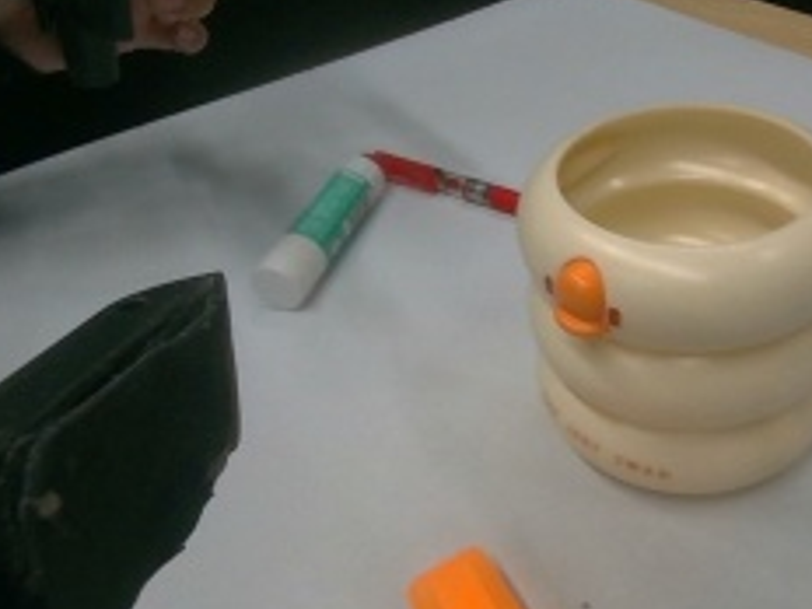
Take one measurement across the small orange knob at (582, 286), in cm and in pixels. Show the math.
True size ≈ 2.0 cm
Edge pixels: (582, 260), (582, 334)
Apparent size = 334 - 260 = 74 px
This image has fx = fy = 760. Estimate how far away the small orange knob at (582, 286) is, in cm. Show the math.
Depth = focal length * true size / apparent size = 760 * 2.0 / 74 = 20.5 cm
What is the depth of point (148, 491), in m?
0.070
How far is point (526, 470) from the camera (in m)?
0.266
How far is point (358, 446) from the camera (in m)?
0.282
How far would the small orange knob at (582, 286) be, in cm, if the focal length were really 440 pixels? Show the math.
Depth = focal length * true size / apparent size = 440 * 2.0 / 74 = 11.9 cm
